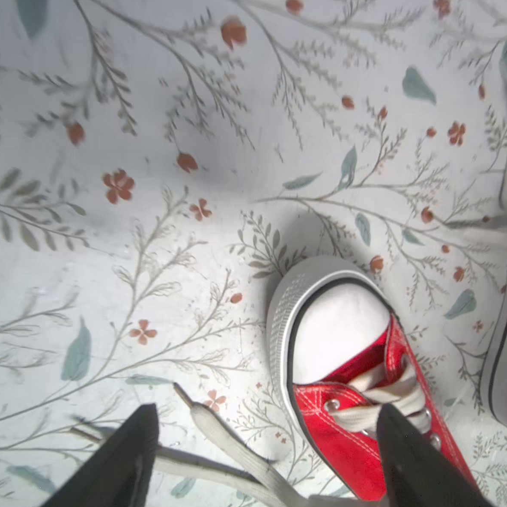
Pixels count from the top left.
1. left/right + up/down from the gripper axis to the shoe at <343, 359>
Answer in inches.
1.7in right, 1.3in down
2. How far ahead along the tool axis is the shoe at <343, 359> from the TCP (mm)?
56mm
